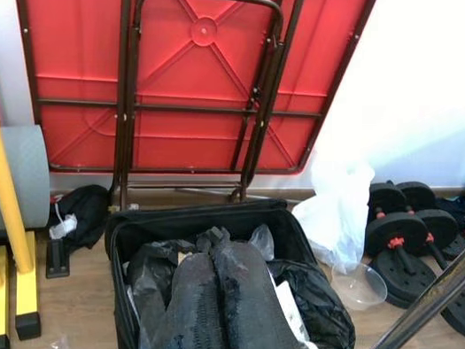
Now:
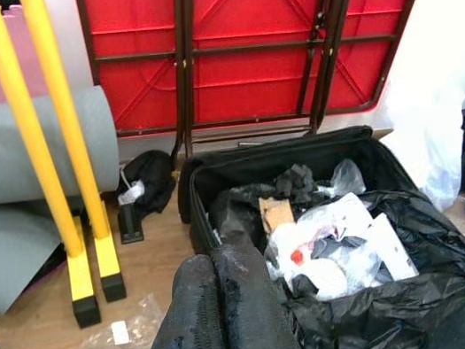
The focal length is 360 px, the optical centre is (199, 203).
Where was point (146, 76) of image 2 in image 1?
[89, 120]
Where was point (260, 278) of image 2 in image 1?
on the gripper
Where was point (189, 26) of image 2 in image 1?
[132, 83]
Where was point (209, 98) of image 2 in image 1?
[148, 147]
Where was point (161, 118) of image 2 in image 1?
[100, 159]
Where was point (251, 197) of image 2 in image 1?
[171, 252]
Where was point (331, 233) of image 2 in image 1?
hidden
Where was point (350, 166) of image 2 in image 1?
[265, 232]
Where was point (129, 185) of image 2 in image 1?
[62, 219]
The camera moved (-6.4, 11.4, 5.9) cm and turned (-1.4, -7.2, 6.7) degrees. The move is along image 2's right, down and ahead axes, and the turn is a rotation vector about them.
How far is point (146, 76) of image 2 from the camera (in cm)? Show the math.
Match in image 1: (89, 120)
Lens distortion: small
Without the rotation = (89, 120) rotated by (1.4, 7.2, -6.7) degrees = (127, 124)
Parallax in y = 124 − 76 = 48 px
Pixels from centre = 124 − 203 = -79 px
Depth = (focal length × move down − pixels from centre × move ahead) / parallax = (360 × 11.4 − (-79) × 5.9) / 48 = (4104 − (-466.1)) / 48 = 4570.1 / 48 = 95.2 cm
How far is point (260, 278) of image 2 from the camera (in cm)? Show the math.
Match in image 1: it moves with the camera, so can't triangulate
Depth ≈ 7.7 cm
